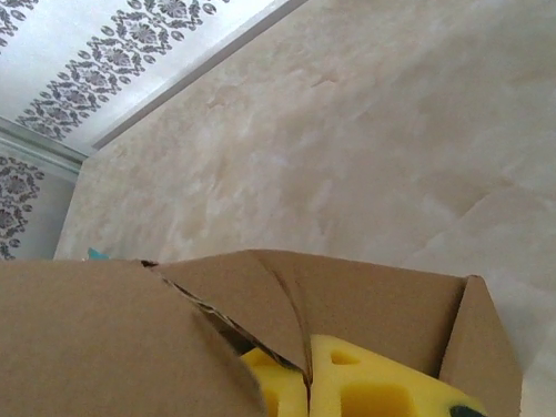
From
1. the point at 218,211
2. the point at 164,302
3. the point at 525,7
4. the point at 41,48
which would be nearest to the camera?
the point at 164,302

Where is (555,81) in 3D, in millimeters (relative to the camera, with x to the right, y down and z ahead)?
(144, -66, 216)

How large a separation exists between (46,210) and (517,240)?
72.1 centimetres

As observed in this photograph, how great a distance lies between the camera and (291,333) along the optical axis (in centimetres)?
8.2

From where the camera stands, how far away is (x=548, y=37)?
0.226 meters

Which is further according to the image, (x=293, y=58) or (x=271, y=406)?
(x=293, y=58)

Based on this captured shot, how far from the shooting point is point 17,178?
0.712m

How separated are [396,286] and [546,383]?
0.355ft

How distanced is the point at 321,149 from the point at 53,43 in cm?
40.3

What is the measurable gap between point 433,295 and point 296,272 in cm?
5.5

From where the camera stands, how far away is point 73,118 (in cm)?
67.2

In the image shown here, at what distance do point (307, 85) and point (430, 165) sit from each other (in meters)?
0.153

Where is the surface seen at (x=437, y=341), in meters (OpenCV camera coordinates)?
(0.046, 0.039, 0.125)

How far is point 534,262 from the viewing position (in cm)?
19.5

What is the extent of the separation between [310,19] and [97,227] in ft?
1.245

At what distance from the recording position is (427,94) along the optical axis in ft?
0.893

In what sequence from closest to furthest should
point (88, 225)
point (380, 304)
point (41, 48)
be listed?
point (380, 304)
point (41, 48)
point (88, 225)

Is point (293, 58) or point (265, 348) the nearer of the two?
point (265, 348)

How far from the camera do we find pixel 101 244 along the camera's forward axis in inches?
21.70

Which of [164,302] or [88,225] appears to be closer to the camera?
[164,302]

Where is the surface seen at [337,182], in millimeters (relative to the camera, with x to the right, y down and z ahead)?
(42, -18, 302)

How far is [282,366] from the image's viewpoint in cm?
7.9

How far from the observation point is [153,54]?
53.9 cm
